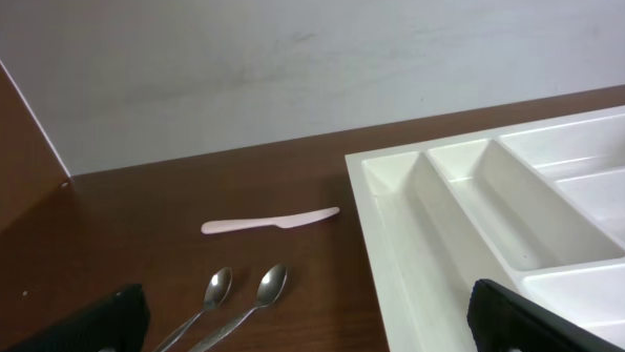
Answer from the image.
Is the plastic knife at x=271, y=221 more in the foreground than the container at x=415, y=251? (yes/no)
no
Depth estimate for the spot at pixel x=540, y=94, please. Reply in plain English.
About 58 cm.
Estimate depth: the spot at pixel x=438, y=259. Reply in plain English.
It's roughly 32 cm from the lens.
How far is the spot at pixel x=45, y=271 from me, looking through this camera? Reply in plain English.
Roughly 42 cm from the viewpoint.
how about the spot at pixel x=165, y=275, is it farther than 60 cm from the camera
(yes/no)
no
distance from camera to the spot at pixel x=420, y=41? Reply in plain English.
55 cm or so.
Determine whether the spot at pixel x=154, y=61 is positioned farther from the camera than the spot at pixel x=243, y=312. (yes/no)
yes
